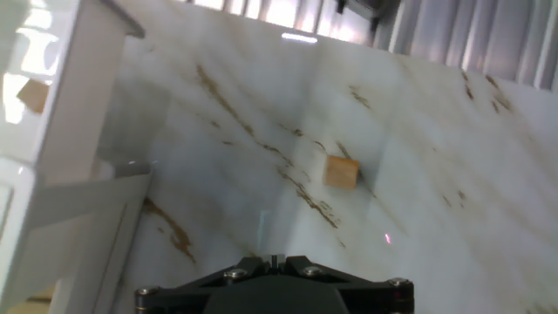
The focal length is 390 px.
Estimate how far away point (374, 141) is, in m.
0.418
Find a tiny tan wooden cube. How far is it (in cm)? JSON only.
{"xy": [342, 168], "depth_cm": 40.5}
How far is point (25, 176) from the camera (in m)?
0.233
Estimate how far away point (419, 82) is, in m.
0.414
